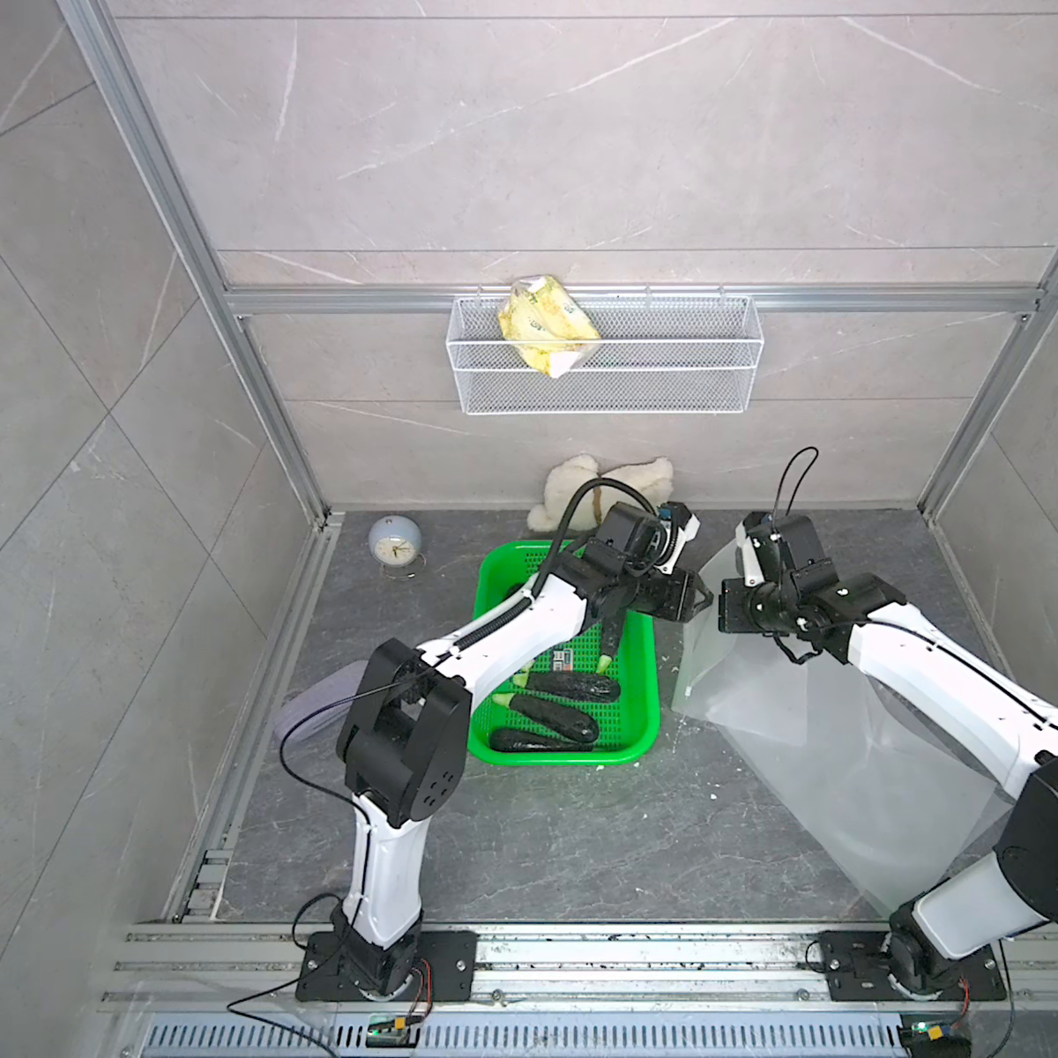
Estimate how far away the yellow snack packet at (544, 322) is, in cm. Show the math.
Endpoints: (512, 290), (576, 354)
True size ≈ 12.4 cm
Apparent size = √((576 − 512)² + (354 − 290)²) = 91 px
Focal length ≈ 640 px
Depth = focal length × true size ÷ apparent size = 640 × 12.4 ÷ 91 = 87.2 cm
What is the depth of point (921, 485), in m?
1.245
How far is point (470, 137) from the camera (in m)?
0.785
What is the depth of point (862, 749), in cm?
91.1
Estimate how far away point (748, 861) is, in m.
0.831
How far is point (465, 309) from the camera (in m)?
0.927
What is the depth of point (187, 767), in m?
0.898
